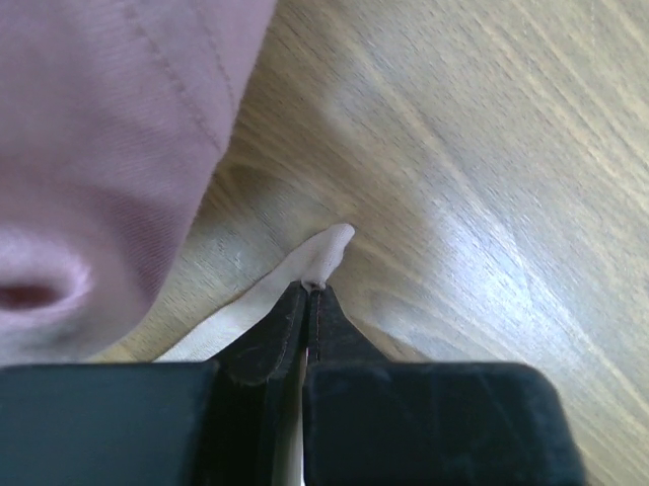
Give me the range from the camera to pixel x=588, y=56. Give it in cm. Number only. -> 12.5
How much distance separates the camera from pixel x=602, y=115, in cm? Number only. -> 12.9
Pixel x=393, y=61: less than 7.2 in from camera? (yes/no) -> yes
